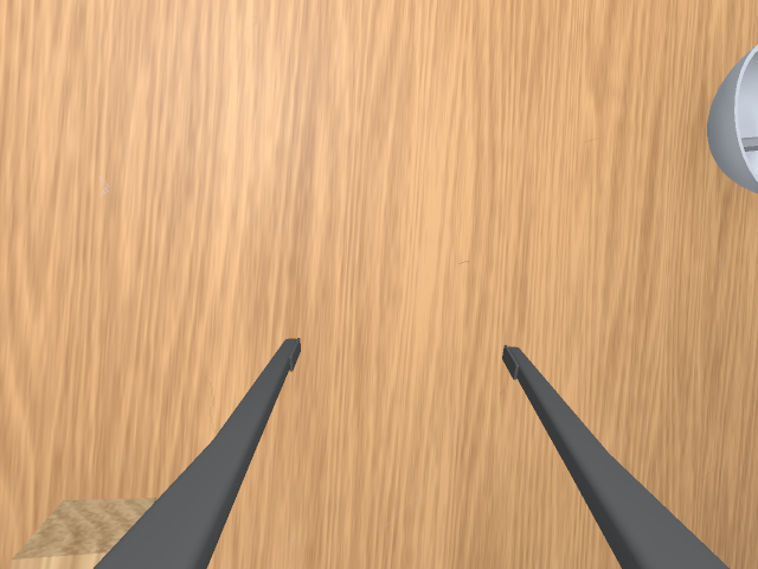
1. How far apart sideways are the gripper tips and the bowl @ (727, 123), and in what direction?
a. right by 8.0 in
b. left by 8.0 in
a
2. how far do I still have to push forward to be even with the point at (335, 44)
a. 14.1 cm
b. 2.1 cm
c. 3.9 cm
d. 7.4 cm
d
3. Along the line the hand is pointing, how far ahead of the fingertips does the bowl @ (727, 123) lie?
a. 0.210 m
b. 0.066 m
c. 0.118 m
c
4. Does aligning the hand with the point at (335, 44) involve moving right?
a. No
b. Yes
a
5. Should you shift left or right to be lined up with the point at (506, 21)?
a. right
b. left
a
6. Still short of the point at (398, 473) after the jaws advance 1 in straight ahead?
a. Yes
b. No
b
